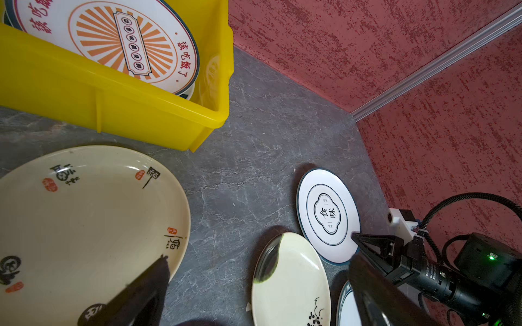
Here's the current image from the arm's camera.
[request] Does the plastic bin near 57,85 appear somewhere other than left of the photo's centre?
[reply] no
[request] Which half of the photo should I crop off to remove the part of the plastic bin near 57,85, right or left?
[reply] left
